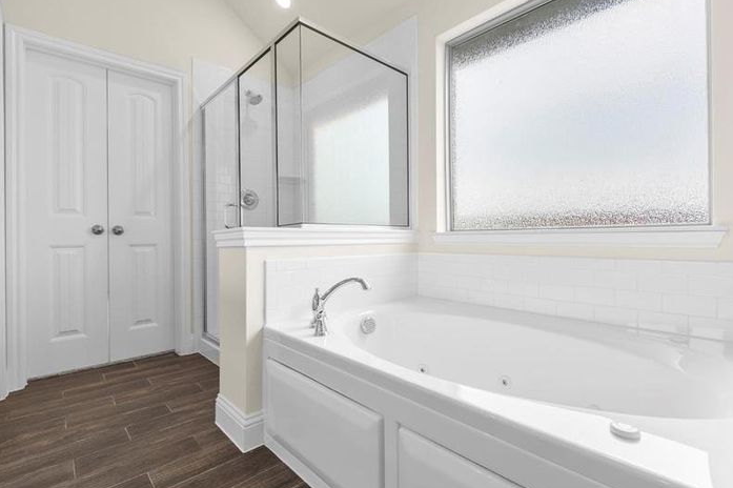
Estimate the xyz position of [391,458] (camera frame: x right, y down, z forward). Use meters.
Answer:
(0.07, 0.58, 1.07)

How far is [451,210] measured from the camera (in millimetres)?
2365

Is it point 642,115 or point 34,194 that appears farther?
point 34,194

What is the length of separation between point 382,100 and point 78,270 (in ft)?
7.38

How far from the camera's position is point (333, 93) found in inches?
81.4

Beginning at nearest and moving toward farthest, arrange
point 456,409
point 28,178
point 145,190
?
point 456,409, point 28,178, point 145,190

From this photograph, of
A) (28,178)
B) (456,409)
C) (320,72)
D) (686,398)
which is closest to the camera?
(456,409)

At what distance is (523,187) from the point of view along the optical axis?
6.63 ft

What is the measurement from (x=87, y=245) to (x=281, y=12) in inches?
83.2

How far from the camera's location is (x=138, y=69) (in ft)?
8.85

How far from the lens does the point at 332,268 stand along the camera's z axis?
193 cm

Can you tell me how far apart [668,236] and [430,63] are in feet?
5.04

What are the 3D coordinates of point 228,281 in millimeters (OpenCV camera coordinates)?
(-625, 168, 1783)

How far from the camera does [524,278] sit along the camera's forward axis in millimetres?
1896

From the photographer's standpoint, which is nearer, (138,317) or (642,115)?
(642,115)

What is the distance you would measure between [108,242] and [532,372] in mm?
2713

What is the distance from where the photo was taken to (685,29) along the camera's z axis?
4.86 ft

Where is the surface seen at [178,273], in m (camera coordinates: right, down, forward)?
(-1.39, 0.22, 2.91)

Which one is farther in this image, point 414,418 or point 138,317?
point 138,317

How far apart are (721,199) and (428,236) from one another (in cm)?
134

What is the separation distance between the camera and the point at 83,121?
2563 millimetres

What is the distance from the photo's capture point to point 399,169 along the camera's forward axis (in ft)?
7.93

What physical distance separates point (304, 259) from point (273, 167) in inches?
21.9
